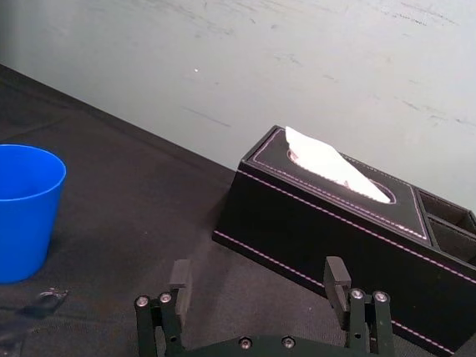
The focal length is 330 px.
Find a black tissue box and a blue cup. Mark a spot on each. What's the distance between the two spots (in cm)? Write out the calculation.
Black tissue box: pixel (418, 247), depth ≈ 25.9 cm
Blue cup: pixel (13, 180), depth ≈ 24.0 cm
Difference in the image plane ≈ 31.4 cm
Depth difference = 25.9 − 24.0 = 1.9 cm
Distance = √(difference in the image plane² + depth difference²) = √(31.4² + 1.9²) = 31.5 cm
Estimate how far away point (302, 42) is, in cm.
61.1
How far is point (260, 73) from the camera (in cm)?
65.8
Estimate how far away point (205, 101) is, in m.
0.72
